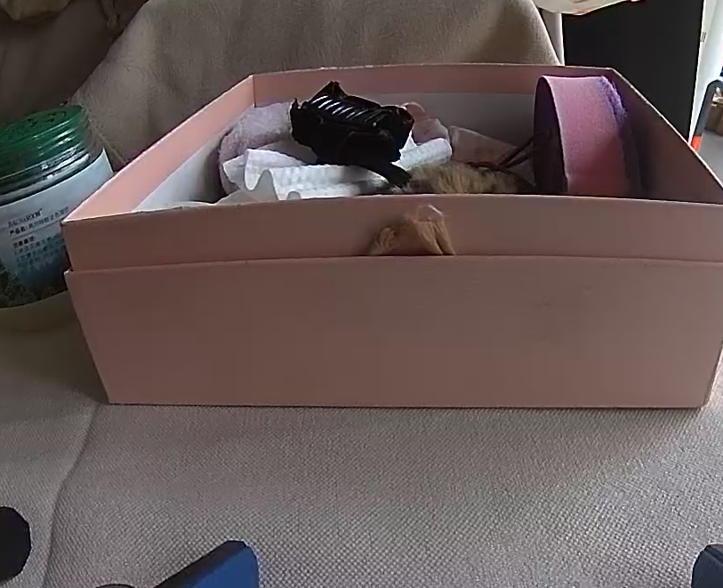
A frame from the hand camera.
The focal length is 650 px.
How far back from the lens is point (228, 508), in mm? Depth: 177 millimetres.
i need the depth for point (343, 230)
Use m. Somewhere near 0.173 metres.
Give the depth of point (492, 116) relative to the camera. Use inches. It's roughly 13.2 inches from the lens.
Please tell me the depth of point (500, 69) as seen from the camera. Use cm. Roughly 32.5 centimetres.
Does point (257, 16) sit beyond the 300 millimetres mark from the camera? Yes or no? yes
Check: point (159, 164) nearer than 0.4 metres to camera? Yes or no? yes
